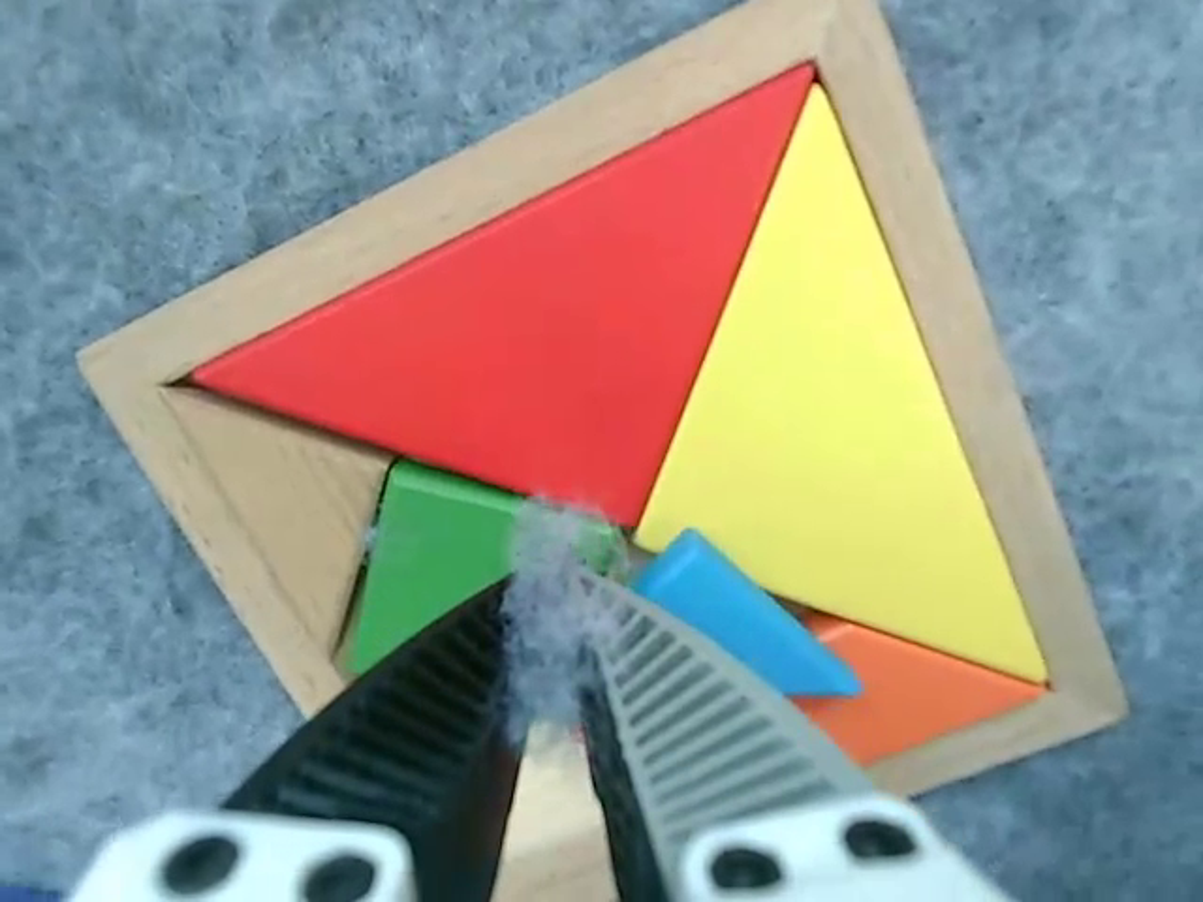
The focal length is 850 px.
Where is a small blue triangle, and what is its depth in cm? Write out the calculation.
Location: (735, 613)
Endpoints: (658, 556), (858, 696)
Span in pixels = sqrt((858 - 658)^2 + (696 - 556)^2) = 244 px
Actual span ≈ 3.7 cm
Distance from the camera = focal length * actual span / span in pixels = 850 * 3.7 / 244 = 12.9 cm
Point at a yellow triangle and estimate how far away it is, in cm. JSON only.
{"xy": [826, 433], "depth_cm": 12.1}
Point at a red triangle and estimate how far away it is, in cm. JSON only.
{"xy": [529, 339], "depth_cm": 11.8}
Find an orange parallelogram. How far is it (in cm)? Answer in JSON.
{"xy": [903, 686], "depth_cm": 13.1}
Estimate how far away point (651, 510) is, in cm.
12.4
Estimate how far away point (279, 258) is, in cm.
11.7
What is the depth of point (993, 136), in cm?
11.8
